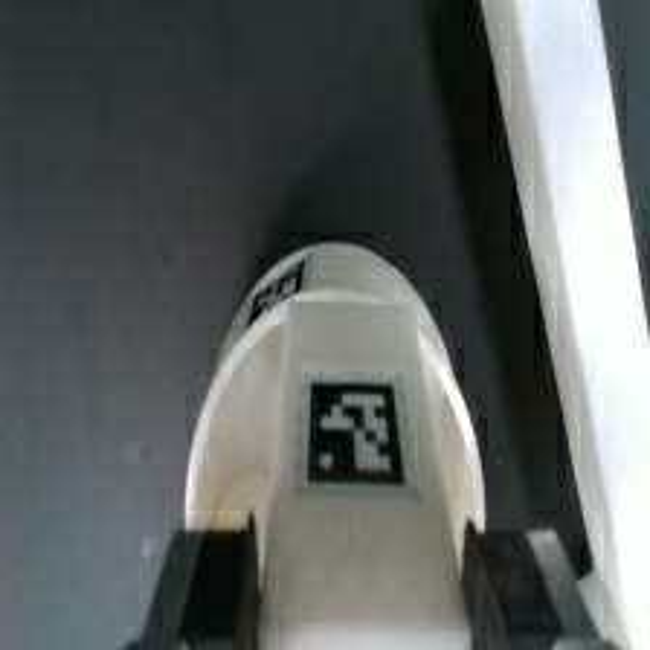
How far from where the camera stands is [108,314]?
0.174m

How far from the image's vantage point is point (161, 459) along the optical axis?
0.186 meters

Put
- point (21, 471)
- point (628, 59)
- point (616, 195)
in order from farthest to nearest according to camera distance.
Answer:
point (21, 471), point (628, 59), point (616, 195)

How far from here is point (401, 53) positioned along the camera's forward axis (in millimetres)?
154

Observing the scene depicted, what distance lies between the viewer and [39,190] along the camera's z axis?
0.543ft

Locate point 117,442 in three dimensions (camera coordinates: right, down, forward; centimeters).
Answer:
(-8.5, 2.8, 18.5)

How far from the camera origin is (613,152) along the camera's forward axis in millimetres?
126

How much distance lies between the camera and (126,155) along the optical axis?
163mm

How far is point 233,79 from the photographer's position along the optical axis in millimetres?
157

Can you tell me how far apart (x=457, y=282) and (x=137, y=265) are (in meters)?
0.118

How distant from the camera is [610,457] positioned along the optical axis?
0.145 m

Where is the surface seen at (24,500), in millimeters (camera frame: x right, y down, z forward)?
(-127, 42, 191)

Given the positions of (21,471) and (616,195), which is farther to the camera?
(21,471)

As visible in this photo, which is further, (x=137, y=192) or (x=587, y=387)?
(x=137, y=192)

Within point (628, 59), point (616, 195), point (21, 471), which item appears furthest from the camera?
point (21, 471)

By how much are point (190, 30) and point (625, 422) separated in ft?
0.513

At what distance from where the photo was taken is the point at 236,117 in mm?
159

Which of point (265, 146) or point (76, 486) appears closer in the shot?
point (265, 146)

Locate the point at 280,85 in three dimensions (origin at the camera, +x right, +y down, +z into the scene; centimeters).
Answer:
(-1.7, -4.5, 15.7)

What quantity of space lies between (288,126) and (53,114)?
0.082 meters

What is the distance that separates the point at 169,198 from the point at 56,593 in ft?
0.379

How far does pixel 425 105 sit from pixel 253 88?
0.059 meters
